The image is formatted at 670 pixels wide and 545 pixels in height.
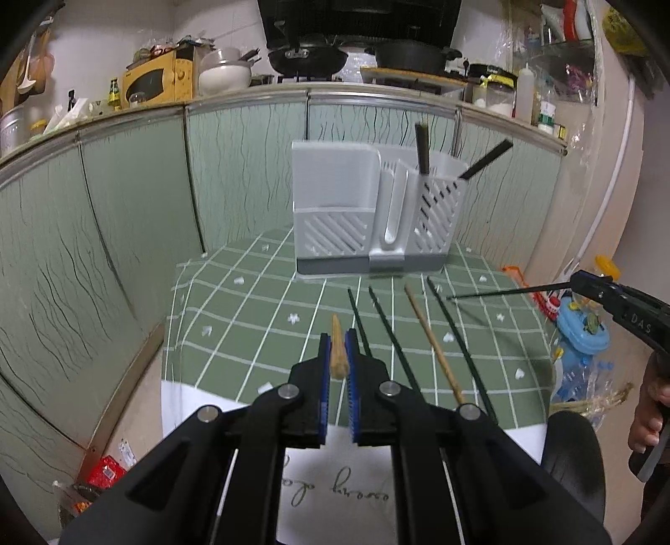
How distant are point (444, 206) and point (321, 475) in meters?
0.384

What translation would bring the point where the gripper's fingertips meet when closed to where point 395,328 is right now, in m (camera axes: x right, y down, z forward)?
(0.079, 0.029, 0.208)

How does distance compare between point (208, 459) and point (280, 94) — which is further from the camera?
point (280, 94)

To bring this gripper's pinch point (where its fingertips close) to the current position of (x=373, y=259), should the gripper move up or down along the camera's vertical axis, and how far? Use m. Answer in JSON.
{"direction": "up", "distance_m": 0.068}

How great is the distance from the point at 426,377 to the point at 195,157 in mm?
1057

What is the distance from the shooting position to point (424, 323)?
341 millimetres

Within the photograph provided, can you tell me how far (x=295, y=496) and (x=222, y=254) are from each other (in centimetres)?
41.4

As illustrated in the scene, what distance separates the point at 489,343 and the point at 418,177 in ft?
0.853

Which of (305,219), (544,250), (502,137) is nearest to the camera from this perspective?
(305,219)

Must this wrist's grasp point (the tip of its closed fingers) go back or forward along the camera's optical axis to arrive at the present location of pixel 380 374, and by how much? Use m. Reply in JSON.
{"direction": "back", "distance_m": 0.042}

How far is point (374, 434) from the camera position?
63 millimetres

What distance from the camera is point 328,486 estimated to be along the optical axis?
17.6cm

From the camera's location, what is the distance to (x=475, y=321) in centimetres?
35.4

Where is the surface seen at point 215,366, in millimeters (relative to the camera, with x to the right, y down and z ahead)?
(-143, 101, 270)

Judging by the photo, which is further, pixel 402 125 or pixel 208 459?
pixel 402 125

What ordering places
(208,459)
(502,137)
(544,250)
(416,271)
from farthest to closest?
(544,250) → (502,137) → (416,271) → (208,459)

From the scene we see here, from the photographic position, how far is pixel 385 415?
0.069 metres

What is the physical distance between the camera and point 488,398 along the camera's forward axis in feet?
0.809

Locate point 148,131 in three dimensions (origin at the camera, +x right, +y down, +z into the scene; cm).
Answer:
(-62.0, -49.2, 57.2)

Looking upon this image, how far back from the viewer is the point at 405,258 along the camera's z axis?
1.376 ft

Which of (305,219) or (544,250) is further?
(544,250)

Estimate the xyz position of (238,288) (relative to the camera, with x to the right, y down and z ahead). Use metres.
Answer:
(-0.152, 0.013, 0.383)

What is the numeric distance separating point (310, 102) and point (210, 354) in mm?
786

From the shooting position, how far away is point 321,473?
186 millimetres

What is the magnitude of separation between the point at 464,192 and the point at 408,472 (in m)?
0.397

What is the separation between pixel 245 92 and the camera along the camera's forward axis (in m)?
0.677

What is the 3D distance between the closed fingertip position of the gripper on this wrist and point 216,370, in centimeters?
20.7
